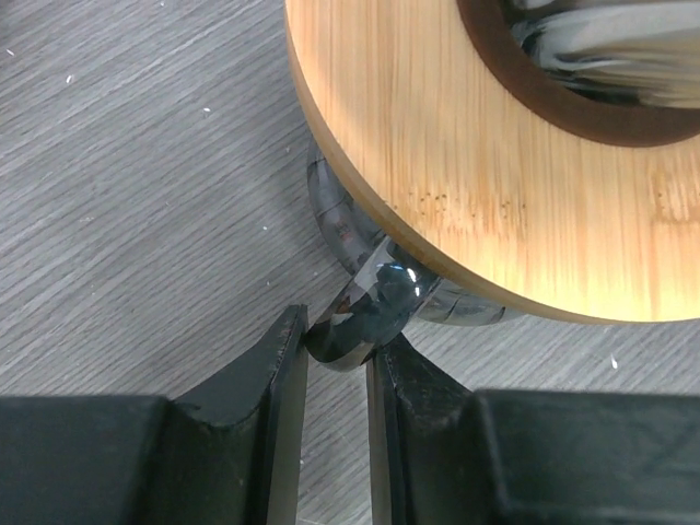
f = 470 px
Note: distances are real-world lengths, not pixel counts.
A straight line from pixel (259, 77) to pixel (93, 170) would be 74 mm long.
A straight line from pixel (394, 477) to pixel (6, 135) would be 186 mm long.
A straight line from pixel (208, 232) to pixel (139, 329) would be 43 mm long.
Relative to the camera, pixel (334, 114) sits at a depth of 75 mm.
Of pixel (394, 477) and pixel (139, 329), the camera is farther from pixel (139, 329).
